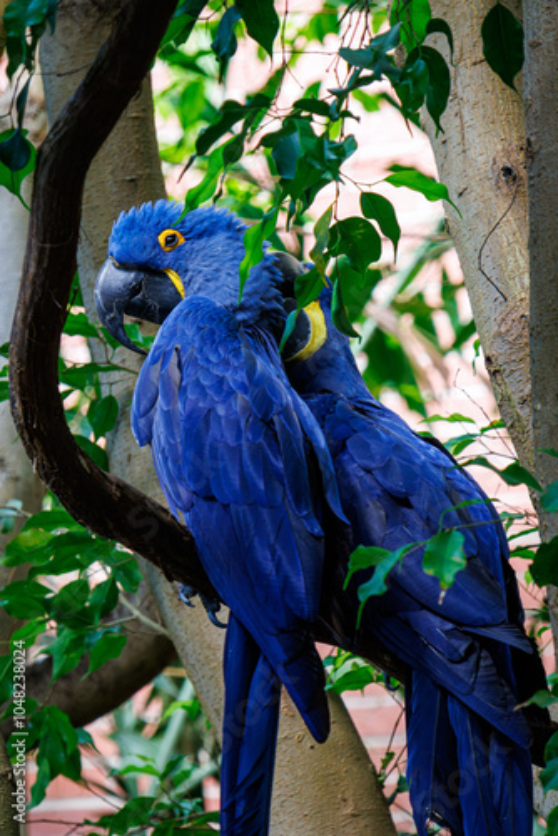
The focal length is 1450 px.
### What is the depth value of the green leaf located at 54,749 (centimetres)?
I'd say 119.2 centimetres.

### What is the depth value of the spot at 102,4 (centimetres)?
I'd say 128.2 centimetres.

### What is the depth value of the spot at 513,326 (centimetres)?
I'd say 112.2 centimetres.

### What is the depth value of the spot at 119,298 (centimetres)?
I'd say 119.6 centimetres.

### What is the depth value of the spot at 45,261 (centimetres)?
I'd say 86.6 centimetres.

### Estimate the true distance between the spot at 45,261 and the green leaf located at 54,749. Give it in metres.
It's about 0.492 metres.

